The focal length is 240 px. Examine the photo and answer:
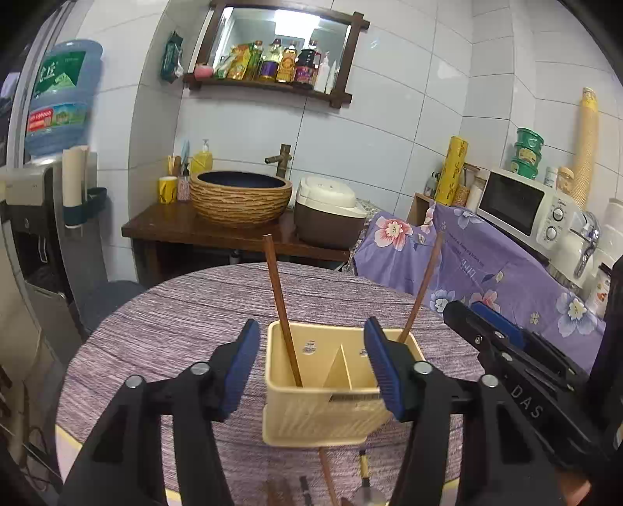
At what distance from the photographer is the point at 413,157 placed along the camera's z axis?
1.122 metres

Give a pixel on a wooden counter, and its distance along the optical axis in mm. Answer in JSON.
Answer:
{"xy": [163, 226], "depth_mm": 678}

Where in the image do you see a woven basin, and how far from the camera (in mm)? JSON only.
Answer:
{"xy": [240, 196], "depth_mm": 679}

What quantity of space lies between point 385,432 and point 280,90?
118.1 cm

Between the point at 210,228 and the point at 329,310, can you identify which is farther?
the point at 210,228

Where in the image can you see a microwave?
(522, 204)

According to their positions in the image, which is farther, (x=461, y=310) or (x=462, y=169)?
(x=462, y=169)

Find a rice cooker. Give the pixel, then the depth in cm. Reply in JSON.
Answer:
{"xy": [328, 210], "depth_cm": 68.2}

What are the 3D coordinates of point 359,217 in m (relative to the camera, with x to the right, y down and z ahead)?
(0.149, -0.135, 0.725)

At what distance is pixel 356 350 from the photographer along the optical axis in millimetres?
232

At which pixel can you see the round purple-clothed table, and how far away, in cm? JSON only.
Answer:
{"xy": [163, 322], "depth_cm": 34.5}

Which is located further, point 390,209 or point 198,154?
point 390,209

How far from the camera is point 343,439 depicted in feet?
0.758

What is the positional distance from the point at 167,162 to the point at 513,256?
4.768ft

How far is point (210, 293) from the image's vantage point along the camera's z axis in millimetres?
445

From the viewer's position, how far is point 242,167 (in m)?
1.034

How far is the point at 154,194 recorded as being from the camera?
32.86 inches

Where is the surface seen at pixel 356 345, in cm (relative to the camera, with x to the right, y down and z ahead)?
(4.5, 8.5, 22.9)

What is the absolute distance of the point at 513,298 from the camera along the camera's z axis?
55.9cm

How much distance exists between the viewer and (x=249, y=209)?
71.6 centimetres

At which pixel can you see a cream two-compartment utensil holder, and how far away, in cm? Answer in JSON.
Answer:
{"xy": [311, 421], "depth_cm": 18.4}

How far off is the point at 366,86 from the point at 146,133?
994mm

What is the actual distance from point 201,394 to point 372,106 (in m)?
1.256
